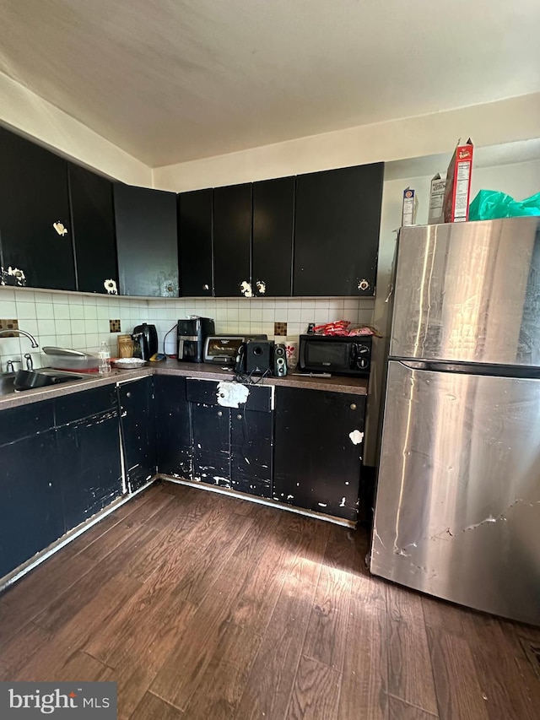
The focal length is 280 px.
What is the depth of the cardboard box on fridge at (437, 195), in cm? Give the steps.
Opposite edges: (439, 173), (435, 224)
Real size ≈ 23.6 cm
Size in the image = √((439 - 435)² + (224 - 173)²) = 51 px
Distance from the camera = focal length · real size / size in the image = 280 · 23.6 / 51 = 129.6 cm
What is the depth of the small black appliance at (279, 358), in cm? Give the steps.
Opposite edges: (280, 343), (280, 377)
Real size ≈ 21.0 cm
Size in the image = 377 - 343 = 34 px
Distance from the camera = focal length · real size / size in the image = 280 · 21.0 / 34 = 172.9 cm
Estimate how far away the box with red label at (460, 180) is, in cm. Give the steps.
Opposite edges: (462, 143), (454, 222)
Real size ≈ 31.4 cm
Size in the image = √((462 - 454)² + (222 - 143)²) = 79 px
Distance from the camera = focal length · real size / size in the image = 280 · 31.4 / 79 = 111.3 cm
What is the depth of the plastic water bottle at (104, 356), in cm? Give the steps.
Opposite edges: (103, 341), (105, 374)
Real size ≈ 20.4 cm
Size in the image = √((105 - 103)² + (374 - 341)²) = 33 px
Distance from the camera = focal length · real size / size in the image = 280 · 20.4 / 33 = 173.1 cm
